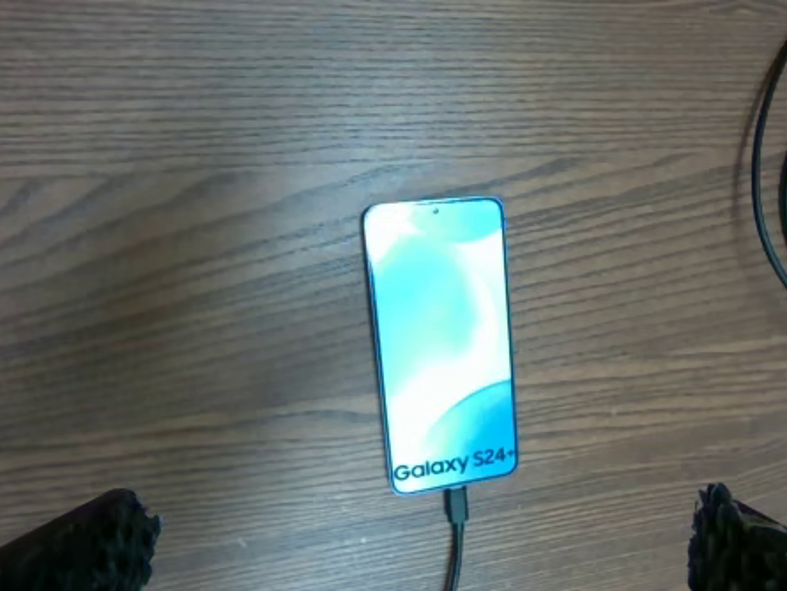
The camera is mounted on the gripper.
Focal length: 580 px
Distance from the fingertips to the phone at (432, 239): 9 inches.
